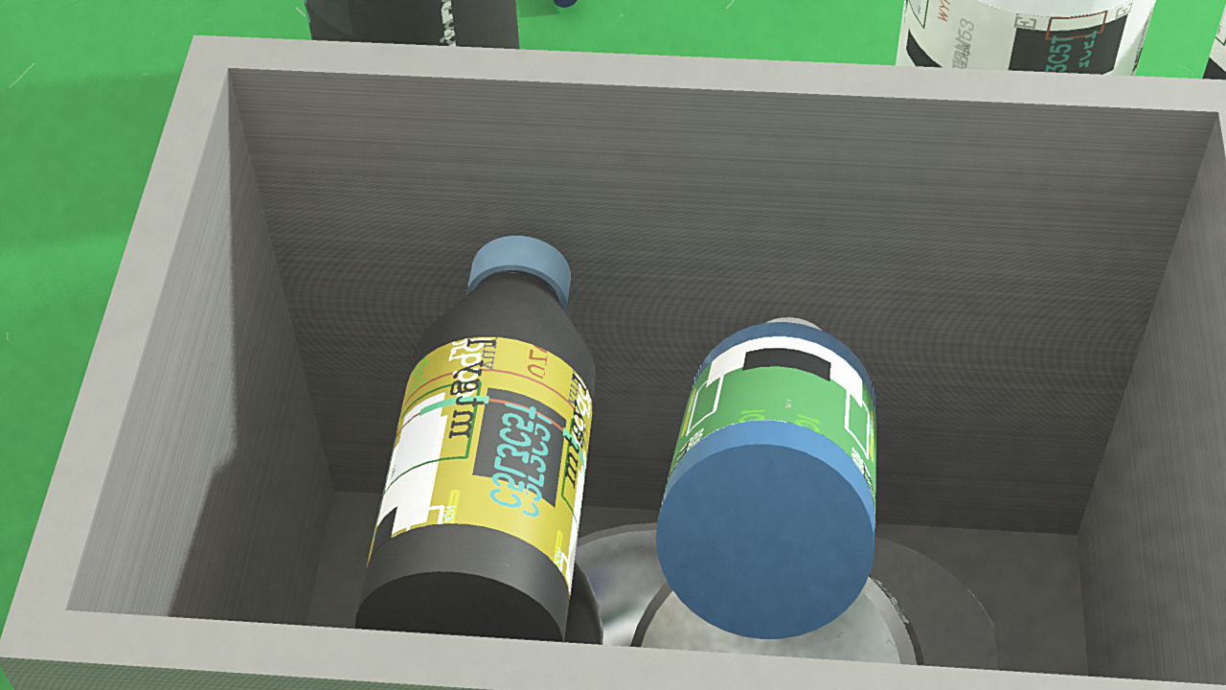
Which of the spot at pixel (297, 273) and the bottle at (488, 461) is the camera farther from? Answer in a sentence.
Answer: Of the spot at pixel (297, 273) and the bottle at (488, 461), the one with the larger depth is the spot at pixel (297, 273).
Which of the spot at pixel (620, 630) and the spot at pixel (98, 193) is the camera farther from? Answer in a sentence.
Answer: Of the spot at pixel (620, 630) and the spot at pixel (98, 193), the one with the larger depth is the spot at pixel (98, 193).
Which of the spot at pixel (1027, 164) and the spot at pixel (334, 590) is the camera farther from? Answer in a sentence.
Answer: Of the spot at pixel (1027, 164) and the spot at pixel (334, 590), the one with the larger depth is the spot at pixel (334, 590).
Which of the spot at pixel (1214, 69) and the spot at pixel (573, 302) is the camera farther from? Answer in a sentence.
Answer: Of the spot at pixel (1214, 69) and the spot at pixel (573, 302), the one with the larger depth is the spot at pixel (1214, 69).
